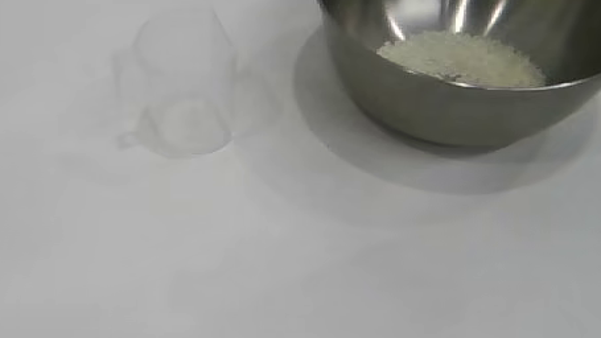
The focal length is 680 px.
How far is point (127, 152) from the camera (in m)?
0.472
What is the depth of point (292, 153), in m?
0.466
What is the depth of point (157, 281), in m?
0.409
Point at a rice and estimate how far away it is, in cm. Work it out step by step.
Location: (461, 58)
Edges: (384, 42), (544, 78)
Apparent span = √((544 - 384)² + (78 - 42)²) = 164 px
Physical span ≈ 11.7 cm
Depth = focal length × physical span / apparent span = 680 × 11.7 / 164 = 48.5 cm
